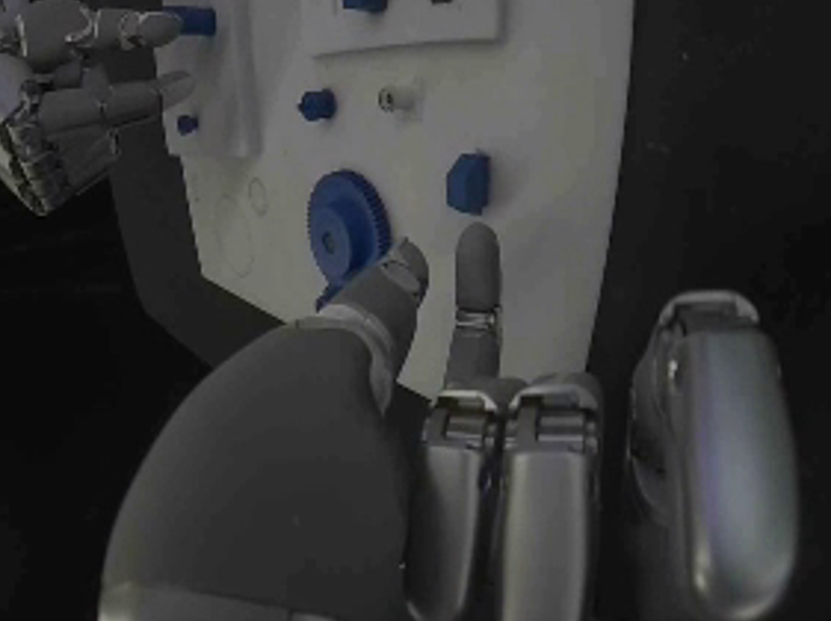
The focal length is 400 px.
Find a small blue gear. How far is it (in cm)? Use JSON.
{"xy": [350, 232], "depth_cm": 20.7}
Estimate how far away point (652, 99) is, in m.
0.118
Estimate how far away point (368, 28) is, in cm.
16.9
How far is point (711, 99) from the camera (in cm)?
10.5
